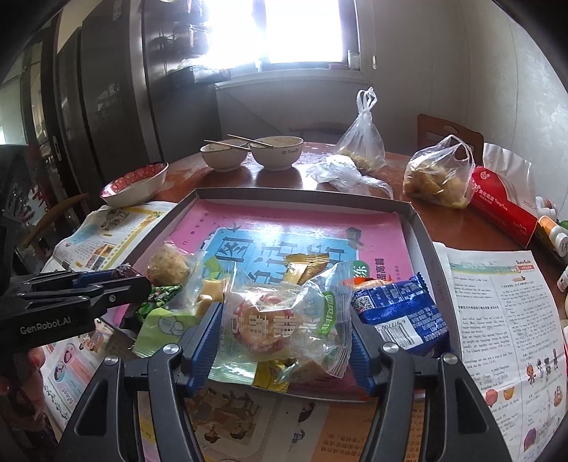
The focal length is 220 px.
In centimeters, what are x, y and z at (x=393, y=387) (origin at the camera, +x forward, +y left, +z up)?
(5.3, -3.6, -4.5)

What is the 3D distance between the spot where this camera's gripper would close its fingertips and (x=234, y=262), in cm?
10.6

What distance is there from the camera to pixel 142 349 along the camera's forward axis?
105mm

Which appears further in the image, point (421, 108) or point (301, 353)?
point (421, 108)

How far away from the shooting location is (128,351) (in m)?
0.15

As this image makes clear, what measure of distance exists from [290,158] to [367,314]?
366 mm

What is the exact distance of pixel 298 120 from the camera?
3.542 ft

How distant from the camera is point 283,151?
384 millimetres

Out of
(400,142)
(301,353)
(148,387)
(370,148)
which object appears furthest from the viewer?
(400,142)

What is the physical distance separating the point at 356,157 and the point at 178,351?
44.7 cm

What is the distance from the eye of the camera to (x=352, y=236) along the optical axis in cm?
23.7

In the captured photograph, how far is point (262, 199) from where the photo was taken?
28.5cm

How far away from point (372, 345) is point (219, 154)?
0.43 meters

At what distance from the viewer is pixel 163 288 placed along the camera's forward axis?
0.460ft

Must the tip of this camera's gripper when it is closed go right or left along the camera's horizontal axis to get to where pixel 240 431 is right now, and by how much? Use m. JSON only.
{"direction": "left", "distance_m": 0.029}

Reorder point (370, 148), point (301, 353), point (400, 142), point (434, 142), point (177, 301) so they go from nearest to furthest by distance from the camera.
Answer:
point (301, 353) → point (177, 301) → point (370, 148) → point (434, 142) → point (400, 142)

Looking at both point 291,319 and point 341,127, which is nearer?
point 291,319

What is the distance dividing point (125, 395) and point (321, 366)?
0.09m

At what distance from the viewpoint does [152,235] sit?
228 mm

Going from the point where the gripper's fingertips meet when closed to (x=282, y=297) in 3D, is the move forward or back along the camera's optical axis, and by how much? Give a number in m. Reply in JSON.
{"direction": "back", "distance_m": 0.025}

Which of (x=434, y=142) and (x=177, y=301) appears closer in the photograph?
(x=177, y=301)

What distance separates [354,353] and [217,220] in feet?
0.78

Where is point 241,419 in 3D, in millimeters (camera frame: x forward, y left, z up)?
(114, 27, -117)

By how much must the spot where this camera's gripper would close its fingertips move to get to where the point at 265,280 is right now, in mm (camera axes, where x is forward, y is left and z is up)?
(69, 16, 7)

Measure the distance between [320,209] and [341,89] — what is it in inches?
41.52

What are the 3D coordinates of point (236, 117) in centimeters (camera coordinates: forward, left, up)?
(111.7, 27.1, 77.9)

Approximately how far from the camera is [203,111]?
0.96 meters
